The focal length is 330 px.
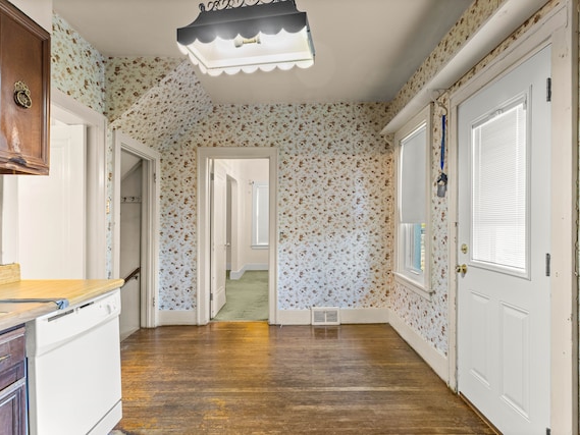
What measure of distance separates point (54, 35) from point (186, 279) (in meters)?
2.57

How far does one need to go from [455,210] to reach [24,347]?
2516 mm

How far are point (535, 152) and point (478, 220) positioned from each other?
2.02 ft

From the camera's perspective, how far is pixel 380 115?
3.84 meters

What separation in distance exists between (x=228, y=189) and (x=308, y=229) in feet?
12.7

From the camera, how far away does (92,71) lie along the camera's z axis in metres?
2.68

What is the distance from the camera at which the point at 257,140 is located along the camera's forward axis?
3841 millimetres

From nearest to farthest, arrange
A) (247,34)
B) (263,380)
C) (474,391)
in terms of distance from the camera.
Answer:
(247,34) → (474,391) → (263,380)

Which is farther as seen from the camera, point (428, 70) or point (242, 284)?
point (242, 284)

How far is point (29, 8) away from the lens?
5.53ft

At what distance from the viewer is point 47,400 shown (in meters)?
1.35

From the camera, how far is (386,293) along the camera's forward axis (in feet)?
12.7

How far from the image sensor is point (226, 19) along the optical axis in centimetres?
130

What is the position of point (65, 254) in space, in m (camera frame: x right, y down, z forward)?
(-1.75, 0.29, 2.57)

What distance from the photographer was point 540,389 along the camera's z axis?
61.6 inches

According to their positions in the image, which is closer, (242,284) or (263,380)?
(263,380)

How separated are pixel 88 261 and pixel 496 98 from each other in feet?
10.2

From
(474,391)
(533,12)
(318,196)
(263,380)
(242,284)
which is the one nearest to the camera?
(533,12)

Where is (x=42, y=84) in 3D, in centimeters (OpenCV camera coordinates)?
(-132, -71, 175)

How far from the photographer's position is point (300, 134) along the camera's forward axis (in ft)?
12.6

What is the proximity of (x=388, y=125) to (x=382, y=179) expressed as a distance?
0.65m

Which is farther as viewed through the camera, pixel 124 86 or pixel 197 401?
pixel 124 86

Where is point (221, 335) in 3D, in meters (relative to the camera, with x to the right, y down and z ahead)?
(-0.72, 1.25, 3.47)
